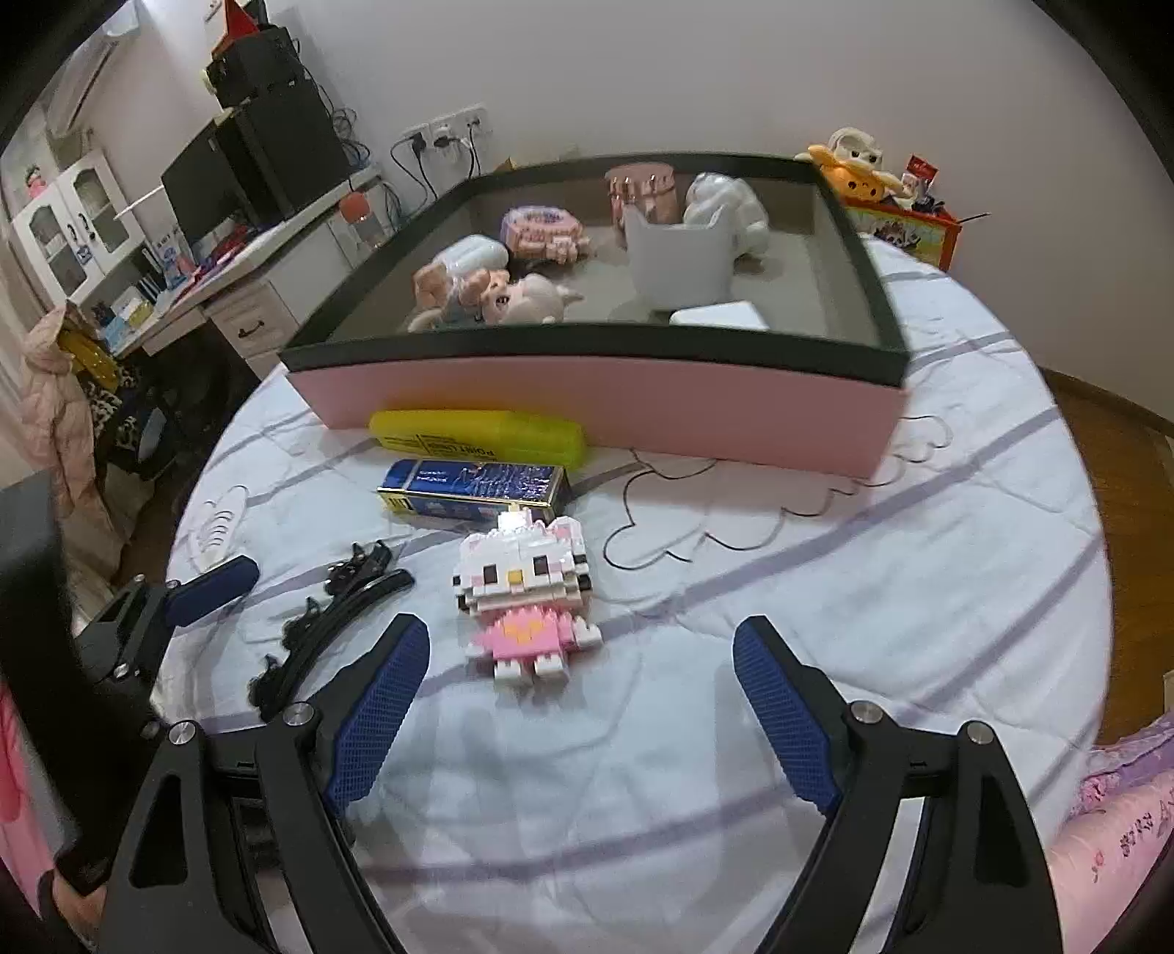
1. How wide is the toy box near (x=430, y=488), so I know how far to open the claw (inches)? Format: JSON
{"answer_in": 0.9}
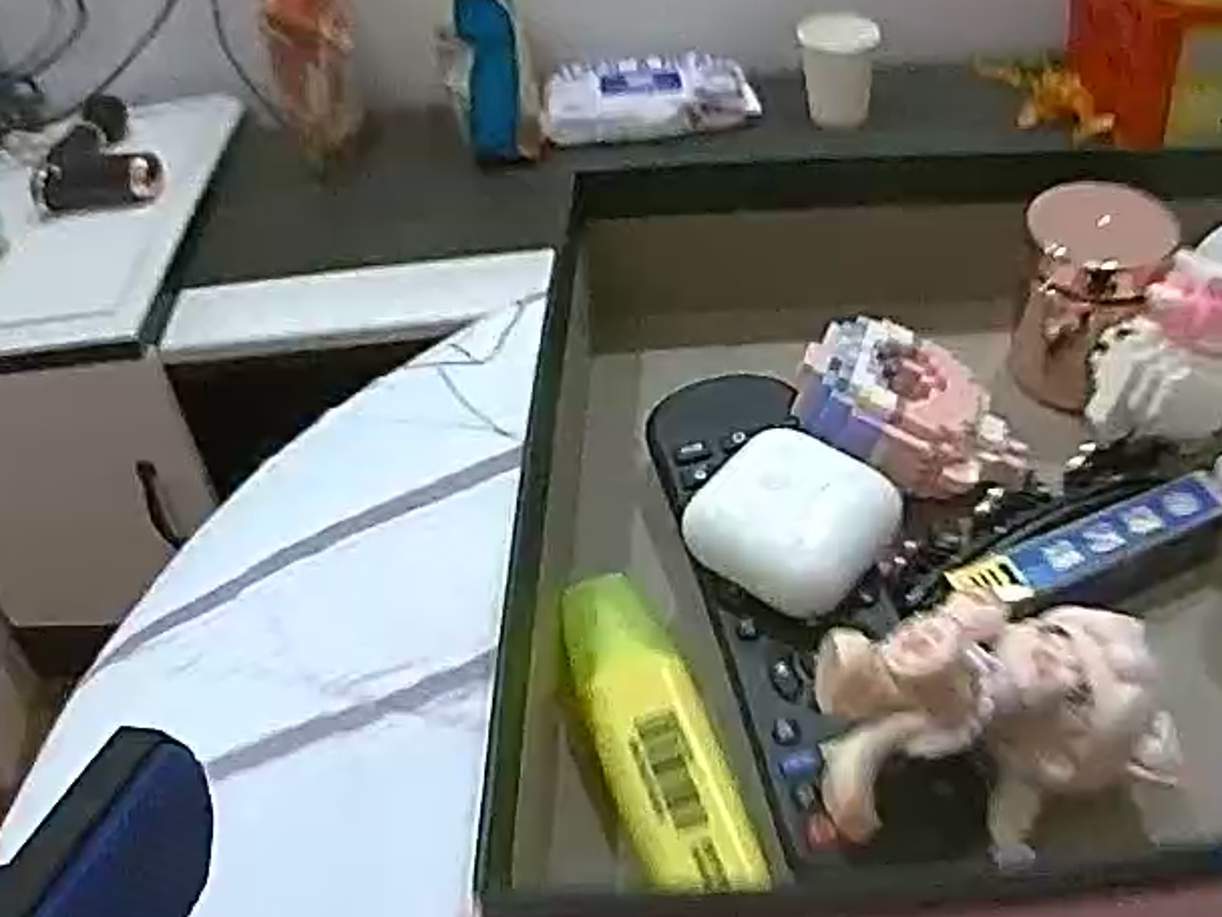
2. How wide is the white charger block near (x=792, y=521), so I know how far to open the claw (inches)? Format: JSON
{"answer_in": 1.7}
